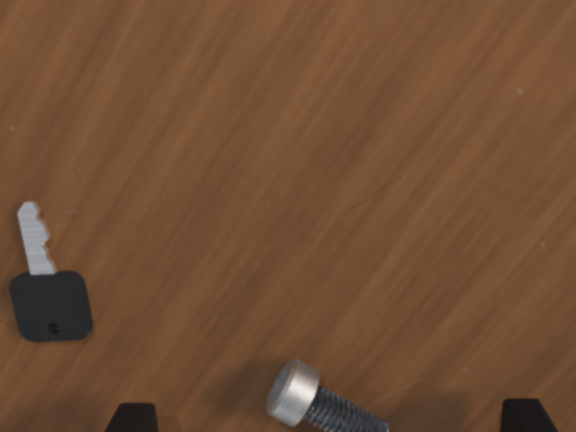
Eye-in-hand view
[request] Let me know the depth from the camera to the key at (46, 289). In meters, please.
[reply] Around 0.177 m.
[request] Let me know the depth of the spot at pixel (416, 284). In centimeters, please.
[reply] Around 17.0 cm.
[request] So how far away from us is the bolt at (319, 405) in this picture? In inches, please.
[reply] Around 6.7 in.
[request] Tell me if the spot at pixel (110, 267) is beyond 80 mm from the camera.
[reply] Yes.
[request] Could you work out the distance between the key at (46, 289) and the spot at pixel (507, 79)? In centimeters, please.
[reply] Around 15.2 cm.
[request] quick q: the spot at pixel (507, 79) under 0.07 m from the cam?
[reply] No.
